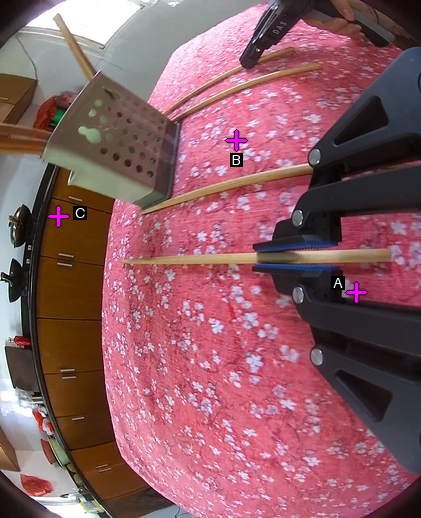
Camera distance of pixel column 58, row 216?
About 37.7 inches.
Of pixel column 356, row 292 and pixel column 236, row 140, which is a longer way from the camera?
Pixel column 236, row 140.
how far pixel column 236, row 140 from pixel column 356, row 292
About 6.1 inches.
